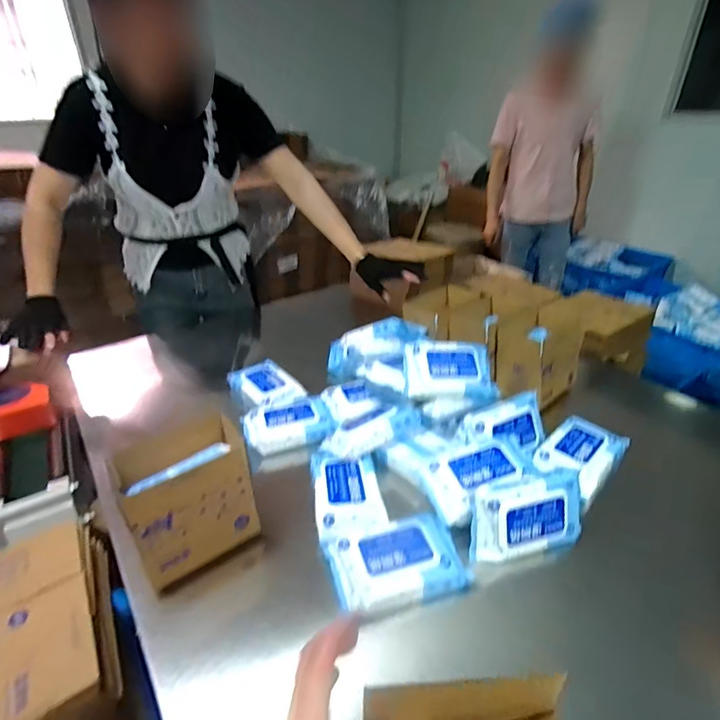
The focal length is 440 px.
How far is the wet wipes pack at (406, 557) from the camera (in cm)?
60.1
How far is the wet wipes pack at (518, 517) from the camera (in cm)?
64.0
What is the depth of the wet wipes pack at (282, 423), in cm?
85.1
